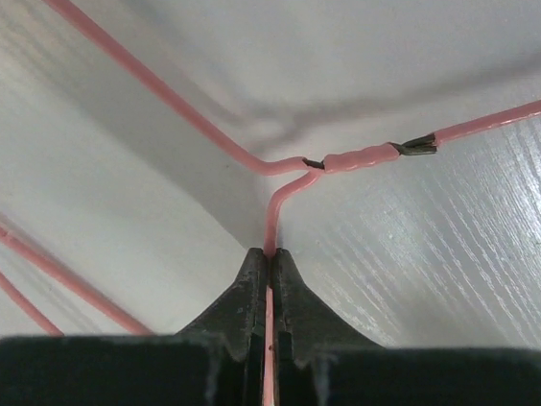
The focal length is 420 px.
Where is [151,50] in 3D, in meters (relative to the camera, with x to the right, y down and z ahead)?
(-0.032, -0.041, 0.112)

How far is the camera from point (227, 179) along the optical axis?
13.5cm

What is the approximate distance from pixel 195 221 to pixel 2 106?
6.9 centimetres

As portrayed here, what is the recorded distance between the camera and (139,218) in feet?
0.488

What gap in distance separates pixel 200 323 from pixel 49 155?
0.089 metres

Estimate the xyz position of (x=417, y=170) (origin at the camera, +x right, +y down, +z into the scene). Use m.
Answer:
(0.045, -0.010, 0.126)

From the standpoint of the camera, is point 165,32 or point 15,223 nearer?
point 165,32

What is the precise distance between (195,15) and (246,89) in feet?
0.074

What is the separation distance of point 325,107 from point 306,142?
0.012 meters

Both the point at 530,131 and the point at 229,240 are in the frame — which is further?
the point at 229,240

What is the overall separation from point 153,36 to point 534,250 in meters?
0.139

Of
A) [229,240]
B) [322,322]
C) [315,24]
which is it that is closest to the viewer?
[322,322]

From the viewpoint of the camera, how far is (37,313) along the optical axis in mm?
191

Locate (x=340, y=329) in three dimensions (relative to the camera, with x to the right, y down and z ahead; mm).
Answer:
(14, 25, 80)

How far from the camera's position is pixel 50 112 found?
0.414 feet

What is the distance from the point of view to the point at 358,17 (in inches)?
4.00

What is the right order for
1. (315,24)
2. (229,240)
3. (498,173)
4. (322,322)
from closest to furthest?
(322,322) → (315,24) → (498,173) → (229,240)

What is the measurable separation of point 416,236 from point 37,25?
5.14 inches

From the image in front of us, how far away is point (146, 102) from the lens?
121mm

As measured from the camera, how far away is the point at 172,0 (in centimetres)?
10.3

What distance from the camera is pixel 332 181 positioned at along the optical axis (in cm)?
13.1

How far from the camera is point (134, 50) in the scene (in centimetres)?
11.2

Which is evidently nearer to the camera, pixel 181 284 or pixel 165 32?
pixel 165 32
